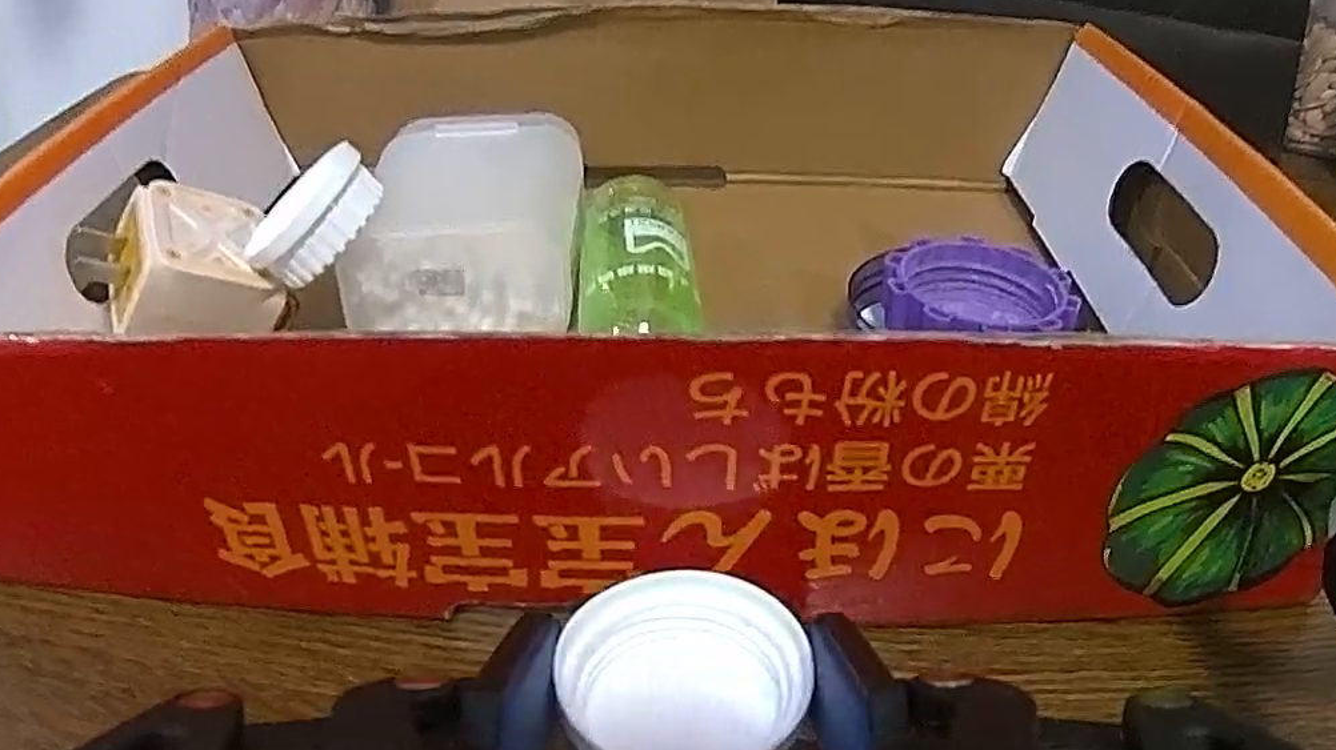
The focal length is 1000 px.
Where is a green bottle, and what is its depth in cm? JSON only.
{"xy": [631, 240], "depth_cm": 26.1}
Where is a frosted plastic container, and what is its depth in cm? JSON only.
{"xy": [468, 240], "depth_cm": 25.9}
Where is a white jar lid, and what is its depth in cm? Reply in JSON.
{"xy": [683, 673], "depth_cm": 13.7}
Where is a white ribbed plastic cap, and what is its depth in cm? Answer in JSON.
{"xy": [328, 204], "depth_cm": 23.9}
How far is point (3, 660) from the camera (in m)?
0.178
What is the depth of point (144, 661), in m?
0.182
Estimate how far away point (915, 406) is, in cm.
15.9
